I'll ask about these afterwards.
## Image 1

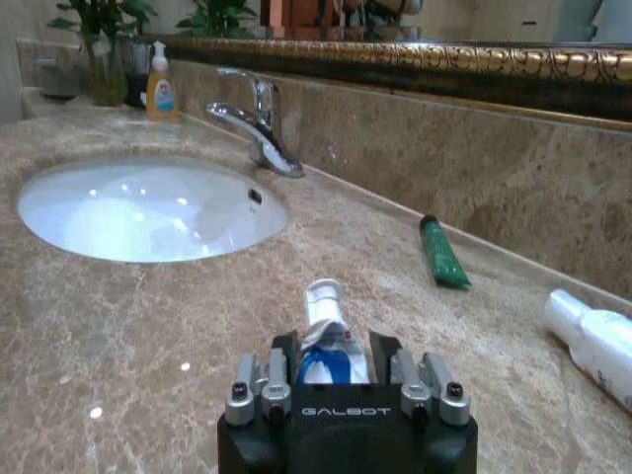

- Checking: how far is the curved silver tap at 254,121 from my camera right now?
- around 0.565 meters
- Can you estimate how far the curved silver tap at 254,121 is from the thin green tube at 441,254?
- around 0.373 meters
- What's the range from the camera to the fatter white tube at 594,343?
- around 0.220 meters
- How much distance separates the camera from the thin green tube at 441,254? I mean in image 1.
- around 0.335 meters
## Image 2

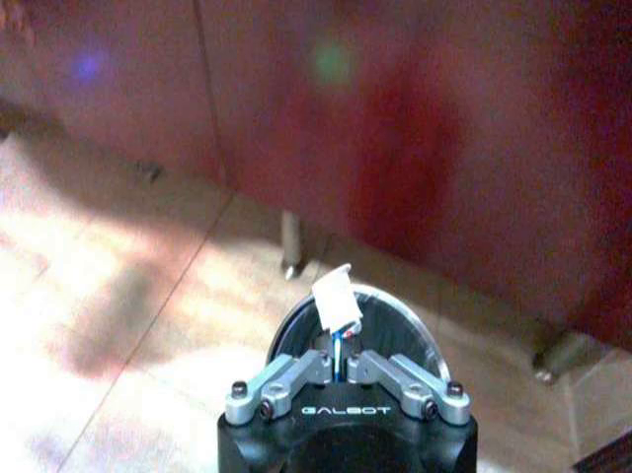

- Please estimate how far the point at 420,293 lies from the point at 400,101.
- around 0.448 meters
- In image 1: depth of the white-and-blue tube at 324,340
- around 0.195 meters
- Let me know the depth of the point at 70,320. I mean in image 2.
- around 0.711 meters
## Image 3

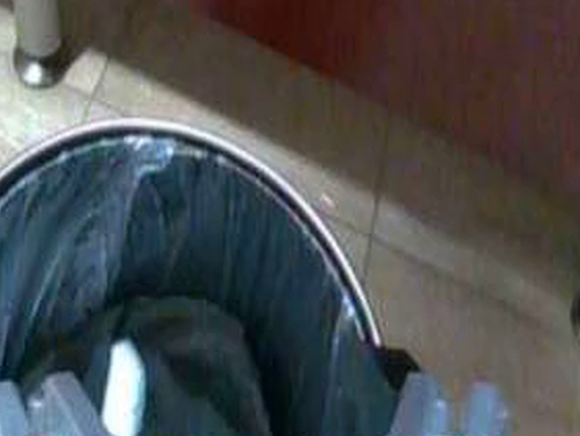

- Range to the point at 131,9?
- around 0.721 meters
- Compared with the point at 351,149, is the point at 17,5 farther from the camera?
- no
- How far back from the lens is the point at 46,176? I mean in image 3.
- around 0.341 meters
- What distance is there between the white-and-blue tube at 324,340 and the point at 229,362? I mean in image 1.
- around 0.065 meters
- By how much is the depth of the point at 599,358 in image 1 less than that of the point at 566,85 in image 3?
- 0.249 meters
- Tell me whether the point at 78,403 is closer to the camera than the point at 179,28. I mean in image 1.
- yes
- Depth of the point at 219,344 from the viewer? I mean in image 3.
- around 0.461 meters
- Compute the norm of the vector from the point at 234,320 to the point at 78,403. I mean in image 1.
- around 0.100 meters
